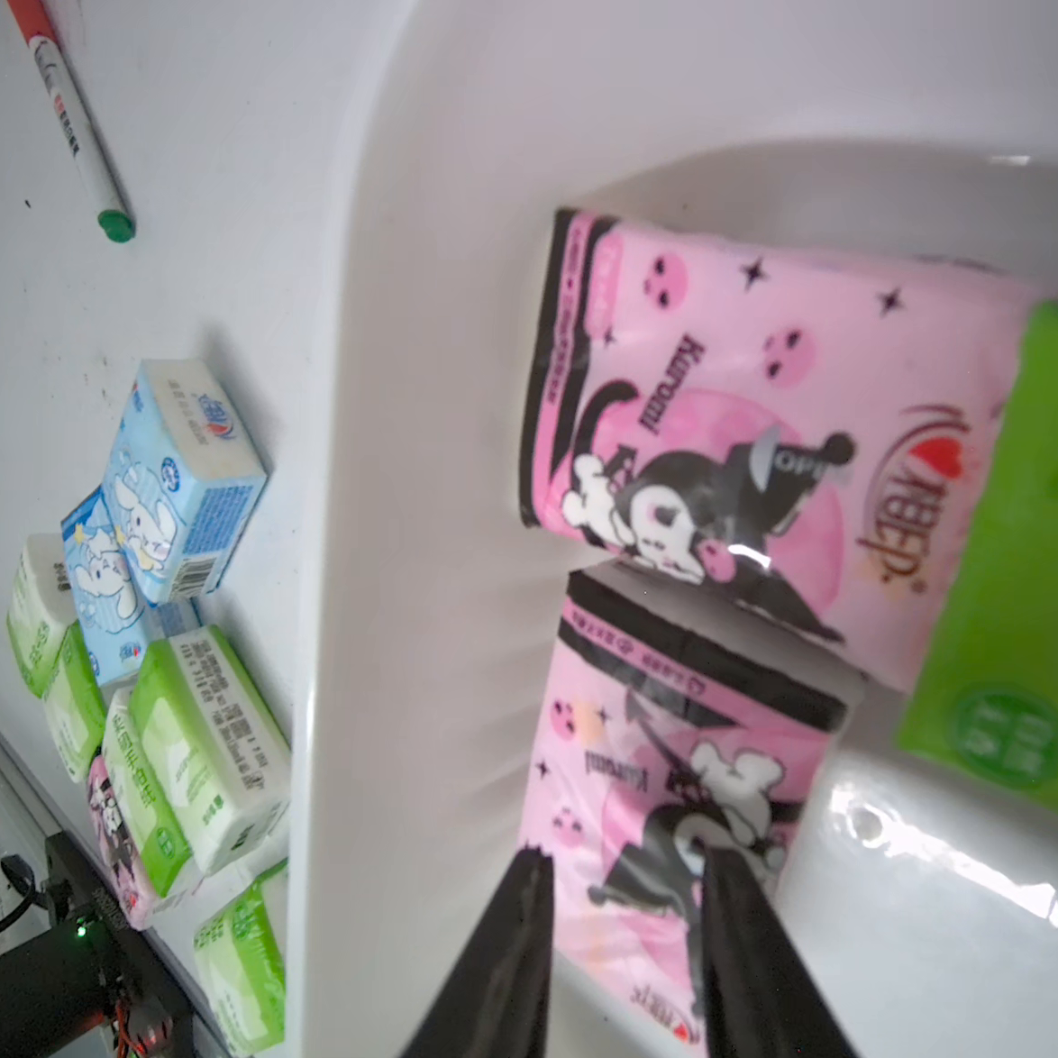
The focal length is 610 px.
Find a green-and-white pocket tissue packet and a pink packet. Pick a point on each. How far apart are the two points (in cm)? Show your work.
Green-and-white pocket tissue packet: at (198, 711), depth ≈ 22.8 cm
Pink packet: at (763, 399), depth ≈ 8.3 cm
Offset across the image ≈ 19.2 cm
Depth offset = 22.8 - 8.3 = 14.5 cm
Distance = √(offset across the image² + depth offset²) = √(19.2² + 14.5²) = 24.1 cm
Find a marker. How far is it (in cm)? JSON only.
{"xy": [42, 42], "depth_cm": 25.5}
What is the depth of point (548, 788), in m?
0.113
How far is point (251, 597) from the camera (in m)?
0.239
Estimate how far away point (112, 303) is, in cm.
26.9
